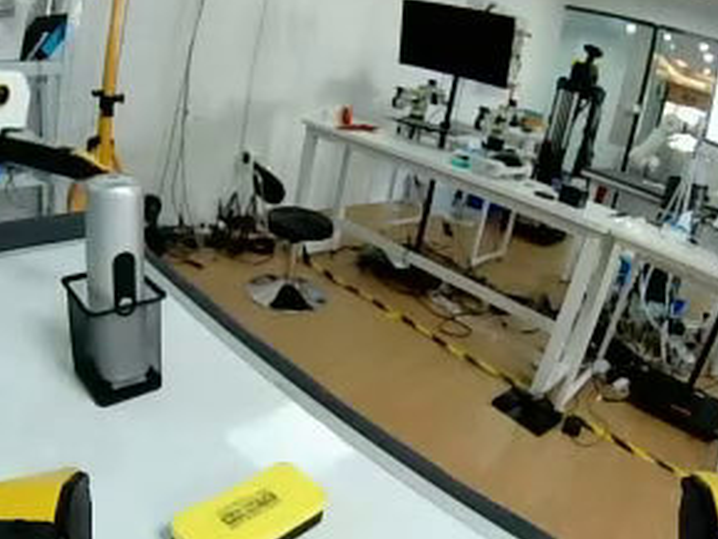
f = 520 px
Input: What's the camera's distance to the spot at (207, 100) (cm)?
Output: Approximately 265.7 centimetres
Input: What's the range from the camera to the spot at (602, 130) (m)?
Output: Approximately 5.269 metres
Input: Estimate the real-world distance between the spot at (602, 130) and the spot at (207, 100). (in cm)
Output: Approximately 444.9 centimetres
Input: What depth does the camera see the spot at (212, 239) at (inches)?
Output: Approximately 109.6 inches
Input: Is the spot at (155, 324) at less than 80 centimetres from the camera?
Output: Yes
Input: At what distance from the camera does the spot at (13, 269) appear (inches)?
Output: Approximately 23.6 inches
